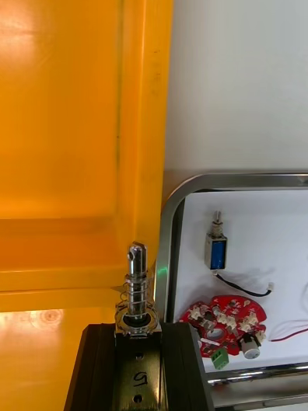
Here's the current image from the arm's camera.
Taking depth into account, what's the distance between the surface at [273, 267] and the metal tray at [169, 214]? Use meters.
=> 0.138 meters
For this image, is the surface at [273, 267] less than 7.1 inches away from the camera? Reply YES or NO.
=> NO
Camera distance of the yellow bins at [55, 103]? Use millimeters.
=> 213 millimeters
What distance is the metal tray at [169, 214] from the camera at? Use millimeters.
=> 232 millimeters
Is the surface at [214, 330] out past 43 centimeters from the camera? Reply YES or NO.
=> NO
